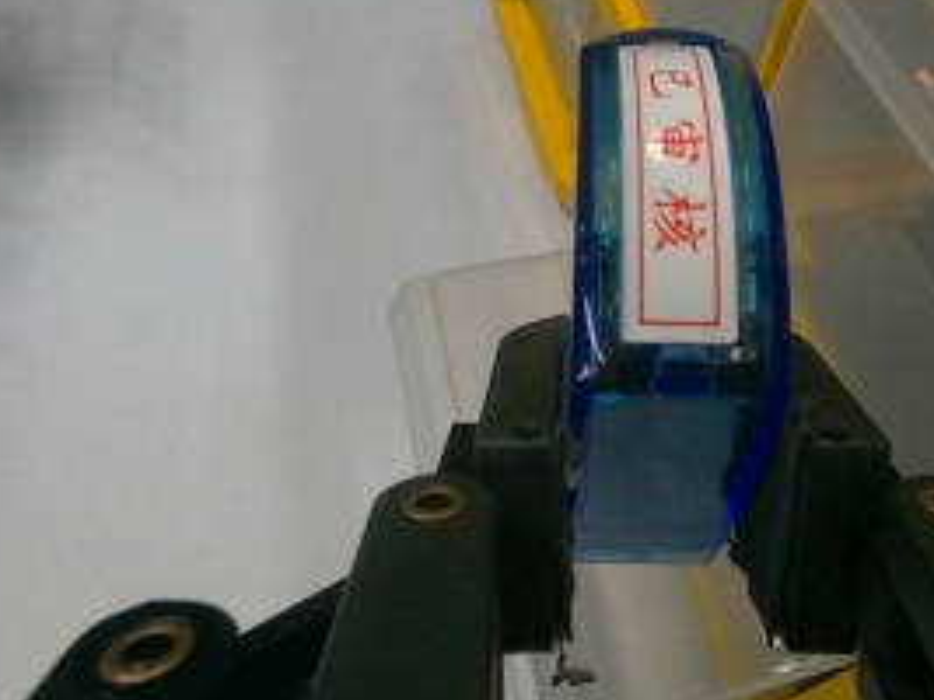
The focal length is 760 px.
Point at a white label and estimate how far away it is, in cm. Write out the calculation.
Location: (680, 281)
Edge pixels: (625, 195), (730, 193)
Apparent size = √((730 − 625)² + (195 − 193)²) = 105 px
Real size ≈ 1.1 cm
Distance = focal length × real size / apparent size = 760 × 1.1 / 105 = 8.0 cm
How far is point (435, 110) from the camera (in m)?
0.389
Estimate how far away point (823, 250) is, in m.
0.172
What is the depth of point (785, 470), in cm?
7.9
